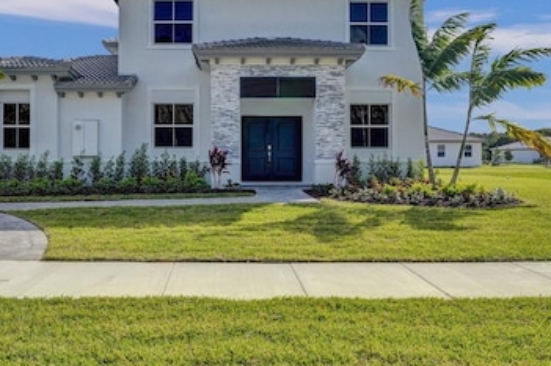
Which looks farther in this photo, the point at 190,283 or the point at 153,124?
the point at 153,124

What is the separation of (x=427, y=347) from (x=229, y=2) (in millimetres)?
16641

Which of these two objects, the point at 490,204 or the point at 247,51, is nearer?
the point at 490,204

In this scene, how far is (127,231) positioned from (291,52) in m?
9.60

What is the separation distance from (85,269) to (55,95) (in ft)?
39.1

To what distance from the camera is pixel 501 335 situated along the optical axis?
4746 mm

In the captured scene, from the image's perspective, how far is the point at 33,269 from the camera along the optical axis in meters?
6.80

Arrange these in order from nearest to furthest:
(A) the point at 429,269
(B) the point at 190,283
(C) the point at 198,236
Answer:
(B) the point at 190,283, (A) the point at 429,269, (C) the point at 198,236

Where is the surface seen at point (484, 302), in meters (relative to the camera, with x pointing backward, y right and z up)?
(-5.77, 2.19, -1.25)

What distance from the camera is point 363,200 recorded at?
565 inches

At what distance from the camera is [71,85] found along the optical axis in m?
16.7

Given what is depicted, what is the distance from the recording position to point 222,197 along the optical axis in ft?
48.5

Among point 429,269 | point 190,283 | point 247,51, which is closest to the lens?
point 190,283

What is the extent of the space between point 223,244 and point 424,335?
436 centimetres

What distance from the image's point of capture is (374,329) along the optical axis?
476 cm

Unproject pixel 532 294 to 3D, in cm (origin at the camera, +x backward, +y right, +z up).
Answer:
(-624, 290, -125)

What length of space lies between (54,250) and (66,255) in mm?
436

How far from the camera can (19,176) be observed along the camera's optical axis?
54.5ft

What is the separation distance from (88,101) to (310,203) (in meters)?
8.90

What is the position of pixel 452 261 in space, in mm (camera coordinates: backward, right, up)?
(-7967, 2591, -1145)

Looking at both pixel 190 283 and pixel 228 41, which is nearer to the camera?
pixel 190 283

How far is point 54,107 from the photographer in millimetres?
16857

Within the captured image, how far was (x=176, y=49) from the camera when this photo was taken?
722 inches
